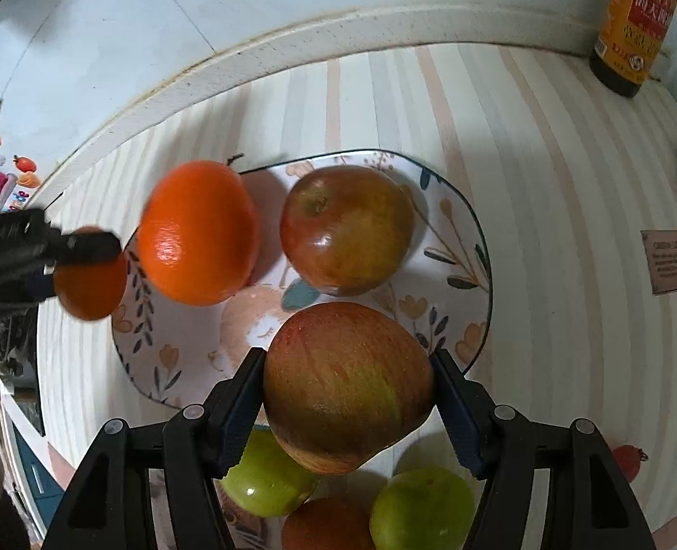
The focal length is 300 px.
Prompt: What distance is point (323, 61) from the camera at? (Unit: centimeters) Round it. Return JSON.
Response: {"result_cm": 24}

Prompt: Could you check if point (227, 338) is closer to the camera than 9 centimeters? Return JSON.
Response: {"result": false}

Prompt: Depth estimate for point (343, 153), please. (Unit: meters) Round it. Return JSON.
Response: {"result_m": 0.17}

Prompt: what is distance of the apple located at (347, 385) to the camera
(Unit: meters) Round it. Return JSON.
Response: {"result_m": 0.09}

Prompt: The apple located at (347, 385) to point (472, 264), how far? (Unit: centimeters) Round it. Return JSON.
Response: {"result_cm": 9}

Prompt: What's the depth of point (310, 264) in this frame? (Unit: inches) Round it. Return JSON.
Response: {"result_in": 5}

